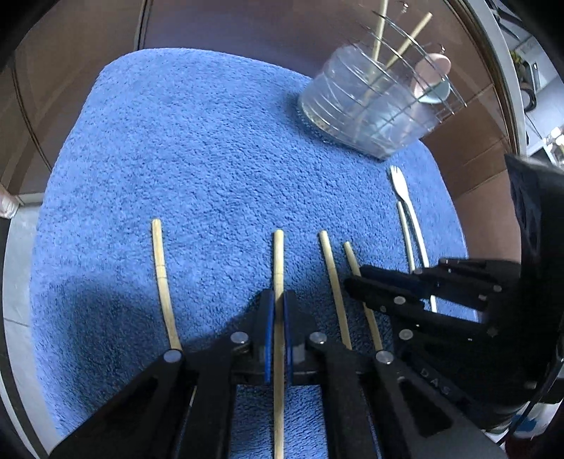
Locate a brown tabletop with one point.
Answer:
(246,31)

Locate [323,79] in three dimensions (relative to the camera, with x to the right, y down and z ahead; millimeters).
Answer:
(40, -141, 153)

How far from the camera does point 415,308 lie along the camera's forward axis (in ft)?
0.307

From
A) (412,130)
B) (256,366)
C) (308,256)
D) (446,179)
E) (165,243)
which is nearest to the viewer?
(256,366)

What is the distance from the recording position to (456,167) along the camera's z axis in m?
0.506

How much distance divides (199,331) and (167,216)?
0.215 feet

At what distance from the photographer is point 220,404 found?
0.152 ft

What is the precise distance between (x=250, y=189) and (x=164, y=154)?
0.211 feet

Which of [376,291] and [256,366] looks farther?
[376,291]

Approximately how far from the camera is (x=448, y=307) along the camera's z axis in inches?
8.46

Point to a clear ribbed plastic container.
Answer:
[370,102]

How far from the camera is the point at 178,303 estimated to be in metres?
0.100

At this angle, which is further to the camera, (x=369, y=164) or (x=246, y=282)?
(x=369, y=164)

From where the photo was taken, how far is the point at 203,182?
12.8cm

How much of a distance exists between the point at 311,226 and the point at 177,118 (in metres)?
0.132

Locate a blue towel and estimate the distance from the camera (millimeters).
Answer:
[211, 148], 139 millimeters

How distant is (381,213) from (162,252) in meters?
0.191

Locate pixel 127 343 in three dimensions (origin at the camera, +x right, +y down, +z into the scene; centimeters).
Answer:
(-7.7, 5.3, 8.0)

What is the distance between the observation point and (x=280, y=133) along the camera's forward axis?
0.173 meters

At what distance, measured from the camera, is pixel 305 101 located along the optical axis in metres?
0.179
